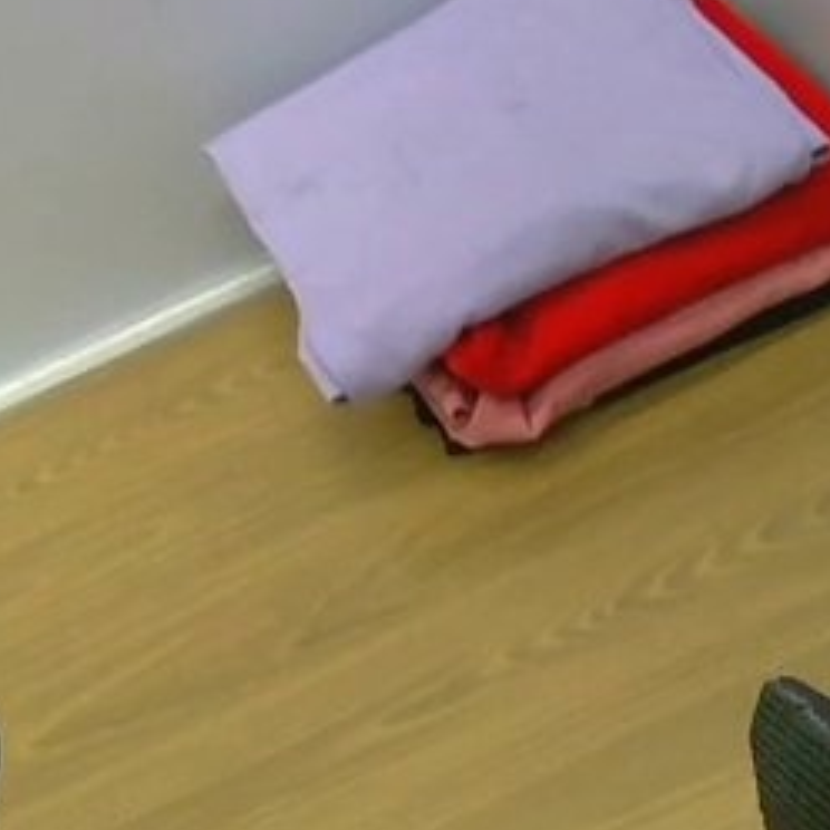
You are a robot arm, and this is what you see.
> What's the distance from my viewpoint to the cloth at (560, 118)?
roughly 59.4 cm
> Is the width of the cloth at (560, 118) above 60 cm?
no
